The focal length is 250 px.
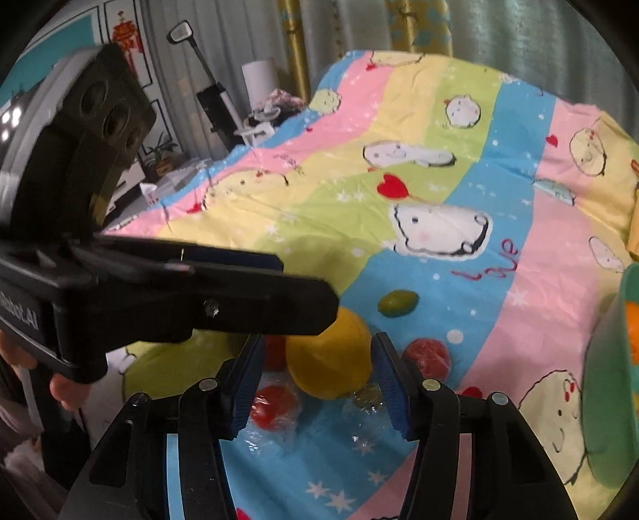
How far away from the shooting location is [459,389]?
13.1 centimetres

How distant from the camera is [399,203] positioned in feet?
0.916

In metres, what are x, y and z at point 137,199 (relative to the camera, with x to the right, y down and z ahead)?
(-1.574, -0.653, 1.670)

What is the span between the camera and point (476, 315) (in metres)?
0.159

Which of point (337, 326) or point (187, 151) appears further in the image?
point (187, 151)

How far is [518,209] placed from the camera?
0.245m

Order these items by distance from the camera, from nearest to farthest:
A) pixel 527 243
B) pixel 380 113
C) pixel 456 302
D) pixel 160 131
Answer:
pixel 456 302
pixel 527 243
pixel 380 113
pixel 160 131

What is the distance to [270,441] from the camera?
0.128m

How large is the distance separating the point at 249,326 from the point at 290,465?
0.364 ft

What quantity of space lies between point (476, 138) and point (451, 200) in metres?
0.235

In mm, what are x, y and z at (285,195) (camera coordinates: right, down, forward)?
(-40, -98, 295)

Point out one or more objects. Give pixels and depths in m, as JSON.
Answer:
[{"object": "yellow fruit", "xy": [330, 356], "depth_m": 0.125}]

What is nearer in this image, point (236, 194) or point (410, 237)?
point (410, 237)

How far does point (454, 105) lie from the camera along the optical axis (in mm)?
355

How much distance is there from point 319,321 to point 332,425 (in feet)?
0.313

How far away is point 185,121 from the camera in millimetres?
1576

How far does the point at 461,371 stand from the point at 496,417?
0.097 metres

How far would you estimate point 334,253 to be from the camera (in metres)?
0.232
